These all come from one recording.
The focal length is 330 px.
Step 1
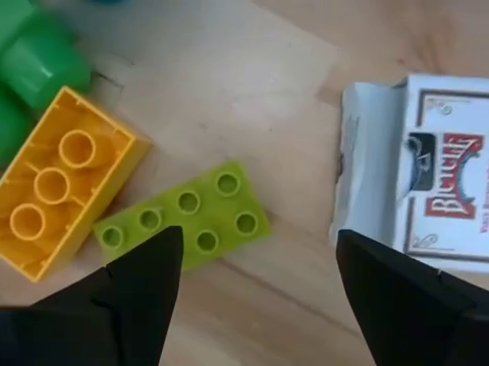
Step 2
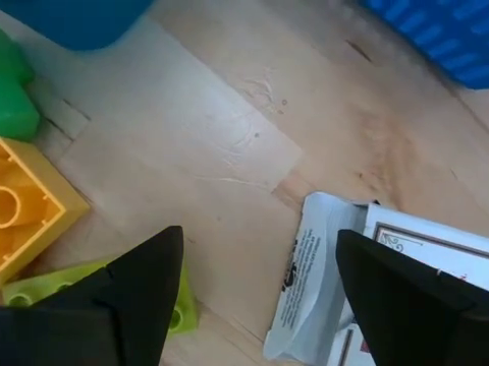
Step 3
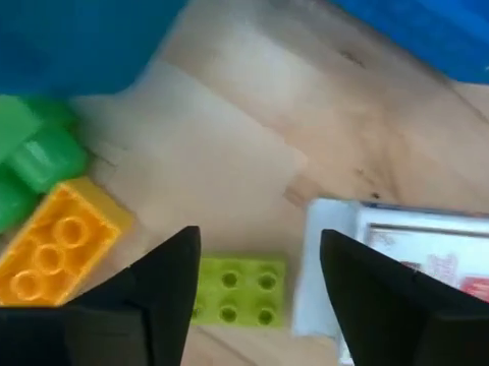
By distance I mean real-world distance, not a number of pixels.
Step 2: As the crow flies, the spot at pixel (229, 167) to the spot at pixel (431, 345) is 8.3cm.
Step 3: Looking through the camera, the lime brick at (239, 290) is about 14.6cm away.
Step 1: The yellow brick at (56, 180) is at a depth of 11.6cm.
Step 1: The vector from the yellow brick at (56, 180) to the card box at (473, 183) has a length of 14.7cm.
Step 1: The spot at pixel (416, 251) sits 11.8cm from the camera.
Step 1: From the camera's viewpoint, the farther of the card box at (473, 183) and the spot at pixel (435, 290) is the card box at (473, 183).
